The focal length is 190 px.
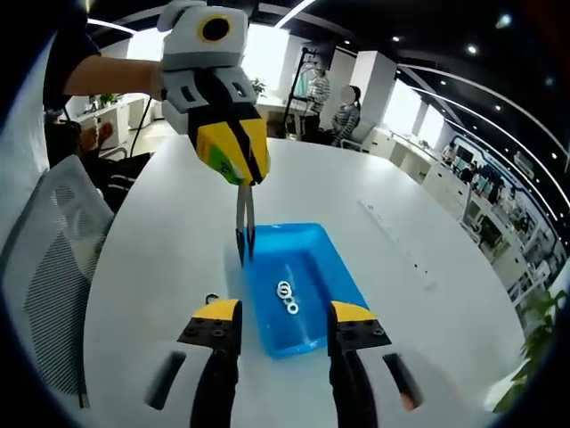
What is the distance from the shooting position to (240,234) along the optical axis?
6.17 inches

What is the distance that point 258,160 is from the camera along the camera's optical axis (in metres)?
0.12

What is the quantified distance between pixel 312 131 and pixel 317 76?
82.0 cm

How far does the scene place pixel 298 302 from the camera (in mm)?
230

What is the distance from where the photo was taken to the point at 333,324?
83mm

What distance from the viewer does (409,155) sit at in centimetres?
254.7

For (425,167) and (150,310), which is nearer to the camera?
(150,310)

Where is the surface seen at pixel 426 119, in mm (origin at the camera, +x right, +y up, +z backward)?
(4116, 2885, -3833)

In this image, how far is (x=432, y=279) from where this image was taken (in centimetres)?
30.7

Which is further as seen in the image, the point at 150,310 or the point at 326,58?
the point at 326,58

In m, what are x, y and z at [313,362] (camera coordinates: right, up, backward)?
(0.031, -0.167, -0.170)

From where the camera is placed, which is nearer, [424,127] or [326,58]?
[326,58]

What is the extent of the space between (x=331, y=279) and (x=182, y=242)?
230mm

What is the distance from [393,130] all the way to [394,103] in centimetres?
74.1

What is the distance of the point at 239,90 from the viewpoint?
13.0cm

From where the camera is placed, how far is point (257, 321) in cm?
19.4

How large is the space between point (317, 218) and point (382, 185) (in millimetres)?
404

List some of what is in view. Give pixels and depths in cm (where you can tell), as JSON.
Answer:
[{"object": "tweezers", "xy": [245, 224]}, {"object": "mesh chair", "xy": [49, 277]}, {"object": "container", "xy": [311, 254], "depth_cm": 29.3}]
